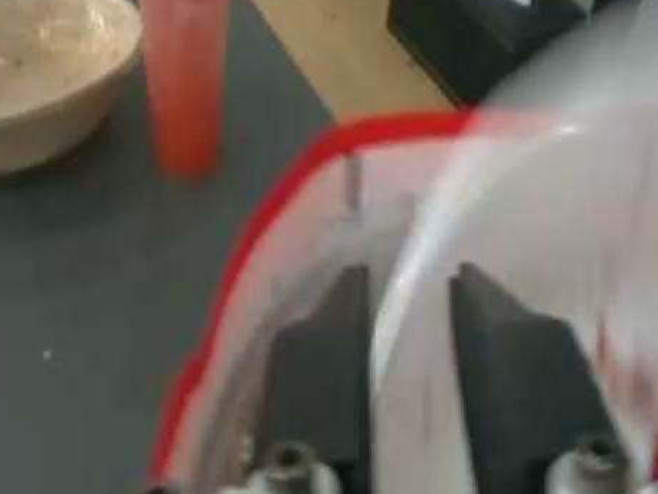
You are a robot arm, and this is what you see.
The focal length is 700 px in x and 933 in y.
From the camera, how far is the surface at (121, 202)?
23.9 inches.

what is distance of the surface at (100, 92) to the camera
I'd say 23.7 inches.

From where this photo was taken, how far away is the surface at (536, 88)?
Looks like 28.2 inches.

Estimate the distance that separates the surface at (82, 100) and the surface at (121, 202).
It comes to 2.9 inches.

